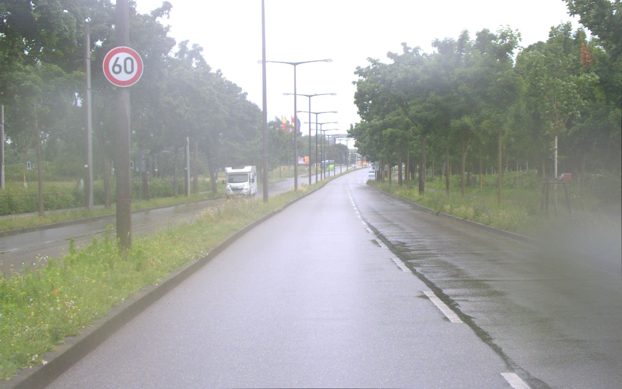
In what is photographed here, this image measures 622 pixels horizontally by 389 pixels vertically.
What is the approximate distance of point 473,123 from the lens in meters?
49.4

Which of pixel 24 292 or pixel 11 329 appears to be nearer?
pixel 11 329

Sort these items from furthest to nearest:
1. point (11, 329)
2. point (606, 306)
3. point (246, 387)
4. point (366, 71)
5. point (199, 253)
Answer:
point (366, 71)
point (199, 253)
point (606, 306)
point (11, 329)
point (246, 387)

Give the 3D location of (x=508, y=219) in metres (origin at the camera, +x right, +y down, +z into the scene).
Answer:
(5.86, 0.84, 32.67)

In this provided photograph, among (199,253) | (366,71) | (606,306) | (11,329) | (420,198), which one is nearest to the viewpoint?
(11,329)

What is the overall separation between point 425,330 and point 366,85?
57.7 m

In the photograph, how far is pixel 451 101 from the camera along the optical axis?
50.6 meters

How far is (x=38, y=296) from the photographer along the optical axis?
1099cm

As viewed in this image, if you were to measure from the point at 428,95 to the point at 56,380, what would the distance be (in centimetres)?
5143

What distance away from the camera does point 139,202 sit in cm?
5959

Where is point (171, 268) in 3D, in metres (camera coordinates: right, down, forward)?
(-1.85, 1.04, 14.94)

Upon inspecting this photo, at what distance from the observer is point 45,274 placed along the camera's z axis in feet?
39.0

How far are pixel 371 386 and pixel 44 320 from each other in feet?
10.8

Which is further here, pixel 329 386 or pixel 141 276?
pixel 141 276

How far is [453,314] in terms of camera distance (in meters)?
12.0

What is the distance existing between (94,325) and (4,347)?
1.63m

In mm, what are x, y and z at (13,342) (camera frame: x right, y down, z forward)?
(-2275, 1159, 8539)

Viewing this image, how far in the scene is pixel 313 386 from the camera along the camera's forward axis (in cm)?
789

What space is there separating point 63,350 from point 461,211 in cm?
3503

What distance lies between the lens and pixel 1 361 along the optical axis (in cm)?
763

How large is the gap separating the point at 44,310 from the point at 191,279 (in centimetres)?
535

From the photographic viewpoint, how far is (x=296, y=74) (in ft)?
54.9

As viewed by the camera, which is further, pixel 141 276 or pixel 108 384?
pixel 141 276
